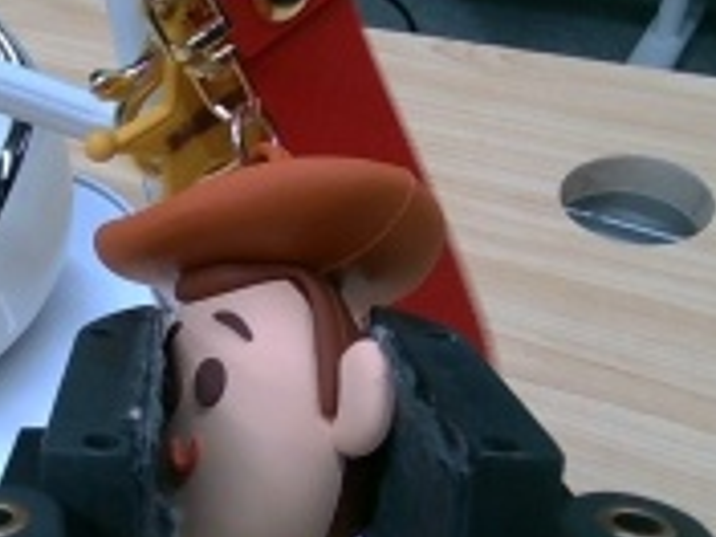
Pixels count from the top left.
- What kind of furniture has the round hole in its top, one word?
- Desk
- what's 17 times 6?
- It's 102
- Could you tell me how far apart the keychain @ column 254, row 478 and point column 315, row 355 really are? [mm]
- 14 mm
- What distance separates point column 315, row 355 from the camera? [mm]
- 91 mm
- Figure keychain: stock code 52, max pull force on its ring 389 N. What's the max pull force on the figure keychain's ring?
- The max pull force on its ring is 389 N.
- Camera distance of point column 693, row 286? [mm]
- 305 mm
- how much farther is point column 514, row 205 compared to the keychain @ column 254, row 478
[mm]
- 253 mm
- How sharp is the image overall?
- Fairly soft and low-res
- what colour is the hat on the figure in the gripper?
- The hat is orange-brown.
